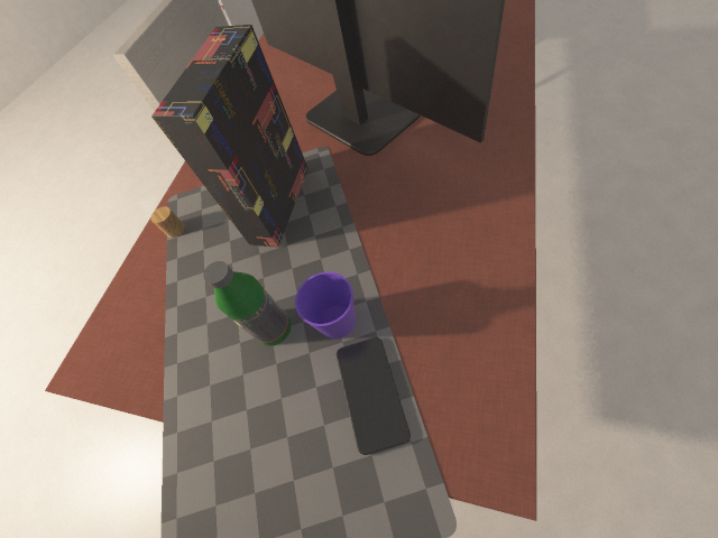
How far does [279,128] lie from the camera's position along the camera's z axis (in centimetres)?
61.2

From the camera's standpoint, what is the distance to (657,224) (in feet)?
4.342

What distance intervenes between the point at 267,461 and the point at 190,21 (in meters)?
2.215

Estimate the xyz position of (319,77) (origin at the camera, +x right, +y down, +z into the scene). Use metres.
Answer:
(-0.099, -0.473, 0.900)

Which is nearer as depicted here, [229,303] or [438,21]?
[229,303]

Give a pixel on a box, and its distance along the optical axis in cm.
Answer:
(237, 133), 50.1 cm

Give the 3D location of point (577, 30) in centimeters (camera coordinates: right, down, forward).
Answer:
(118.0, -128.9, 196.8)

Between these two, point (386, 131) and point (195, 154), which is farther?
point (386, 131)

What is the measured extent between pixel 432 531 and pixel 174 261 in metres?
0.591

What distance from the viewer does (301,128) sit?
81.3 centimetres

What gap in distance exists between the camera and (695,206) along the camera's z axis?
133.4 cm

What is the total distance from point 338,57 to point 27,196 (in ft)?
7.578

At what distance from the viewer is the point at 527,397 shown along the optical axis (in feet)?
1.521

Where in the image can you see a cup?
(327, 304)

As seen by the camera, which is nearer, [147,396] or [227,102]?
[227,102]

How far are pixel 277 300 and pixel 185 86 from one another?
0.324 meters

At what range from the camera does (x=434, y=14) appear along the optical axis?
49.1 cm

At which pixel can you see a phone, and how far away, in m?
[371,397], 0.487 m

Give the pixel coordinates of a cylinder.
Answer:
[167,222]

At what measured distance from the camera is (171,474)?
48.9cm

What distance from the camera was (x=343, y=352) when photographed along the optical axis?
1.721 feet
